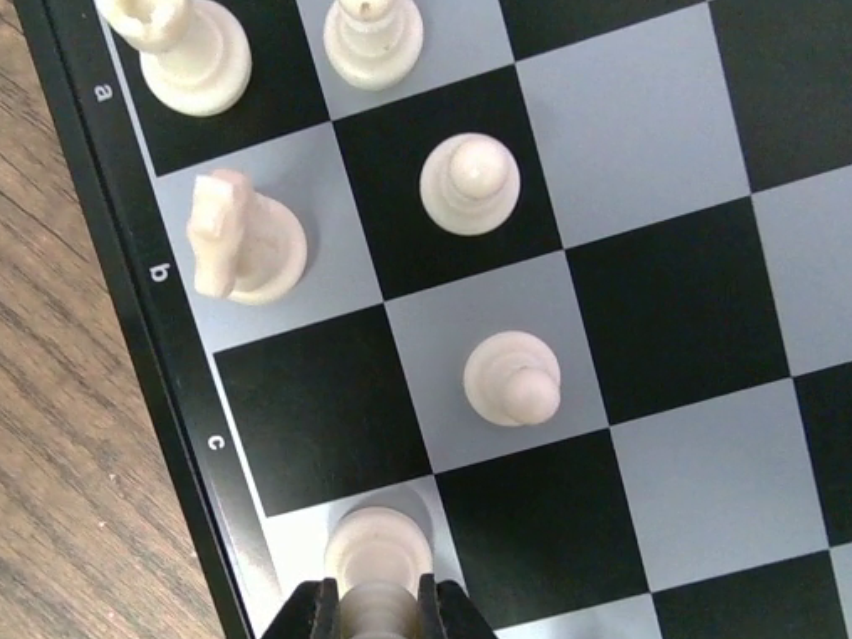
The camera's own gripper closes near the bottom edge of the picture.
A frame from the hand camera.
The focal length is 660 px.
Using the camera on the wrist, should the hand be nudged up or down to point right at the small cream pawn at (374, 31)? -> up
How much lateral travel brings the tool tip in line with the board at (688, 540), in cm? Use signs: + is left. -> -6
Does the TCP fall short of the board after 0.9 centimeters along its heading? (Y/N) -> Y
